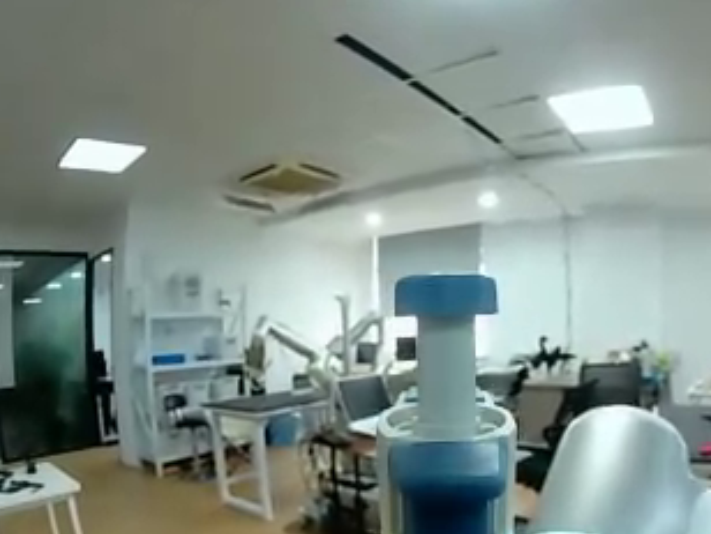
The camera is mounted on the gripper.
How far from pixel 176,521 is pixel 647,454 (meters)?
About 3.35 metres, straight-line.
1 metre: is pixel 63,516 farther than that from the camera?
yep
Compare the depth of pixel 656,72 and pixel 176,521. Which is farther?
Pixel 176,521 is farther.
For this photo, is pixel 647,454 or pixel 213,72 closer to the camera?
Closer: pixel 647,454
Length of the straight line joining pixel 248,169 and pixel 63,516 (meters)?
They're about 3.12 metres apart.
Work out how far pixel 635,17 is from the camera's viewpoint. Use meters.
Pixel 635,17 sits about 1.79 metres away.
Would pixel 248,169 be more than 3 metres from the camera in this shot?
yep
